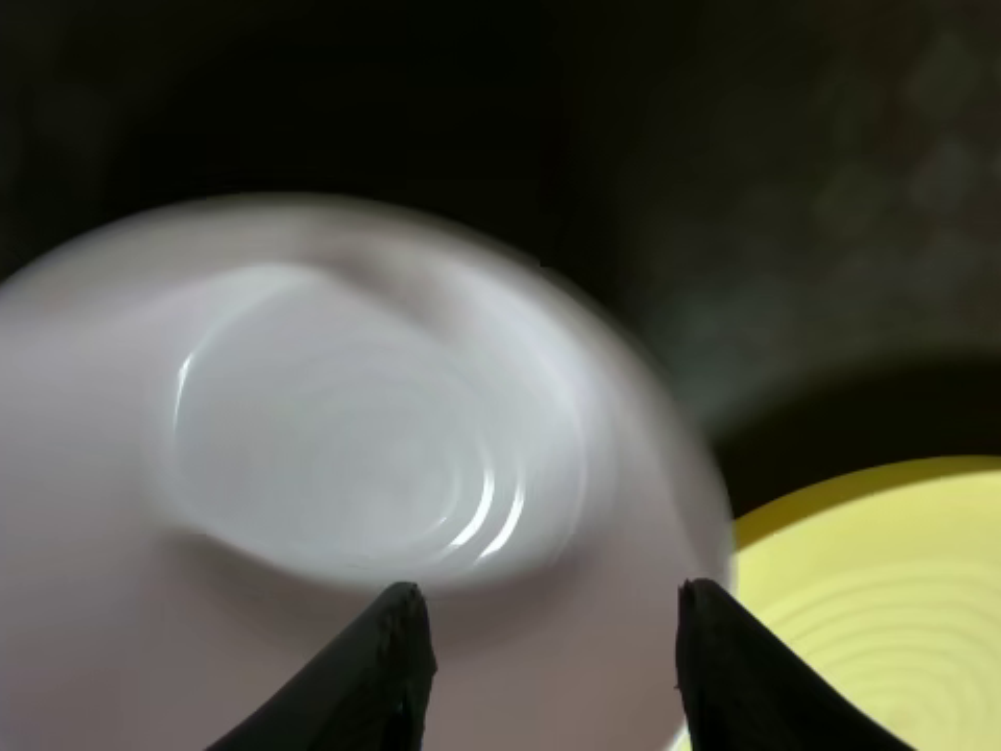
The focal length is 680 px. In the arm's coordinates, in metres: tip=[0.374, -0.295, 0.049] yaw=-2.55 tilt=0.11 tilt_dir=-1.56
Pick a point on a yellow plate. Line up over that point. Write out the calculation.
Yellow plate: at (983, 585)
Where the gripper would land: (526, 464)
Offset right in the image ≈ 0.109 m
Offset up in the image ≈ -0.036 m
Image right, in the arm's axes = (cos(yaw), sin(yaw)) = (cos(-2.55), sin(-2.55)) = (-0.830, -0.558)
Image up, in the arm's axes = (-sin(yaw), cos(yaw)) = (0.558, -0.830)
Move = offset right × image right + offset up × image up = 0.109 × (-0.830, -0.558) + (-0.036) × (0.558, -0.830) = (-0.111, -0.031) m
New position = tip + move = (0.374, -0.295) + (-0.111, -0.031) = (0.263, -0.326) m
Distance to move = √((-0.111)² + (-0.031)²) = 0.115 m
Already lined up (within 0.02 m)? 0.115 ≥ 0.02, so no
